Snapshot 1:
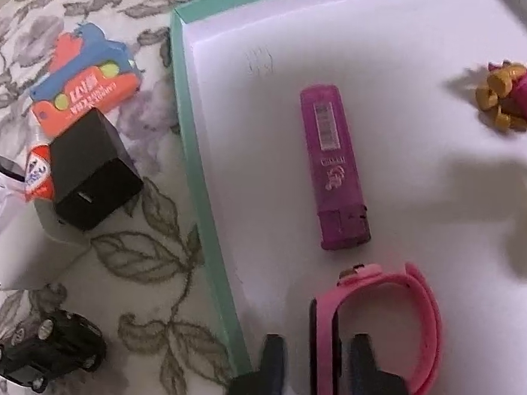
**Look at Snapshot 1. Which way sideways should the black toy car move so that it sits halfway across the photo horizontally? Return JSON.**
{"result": "right"}

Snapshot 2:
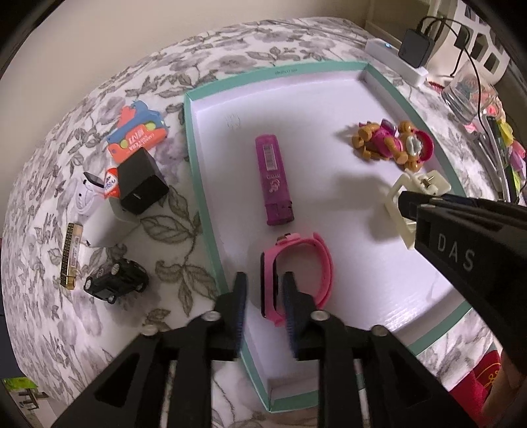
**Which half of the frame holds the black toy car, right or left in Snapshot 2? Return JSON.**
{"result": "left"}

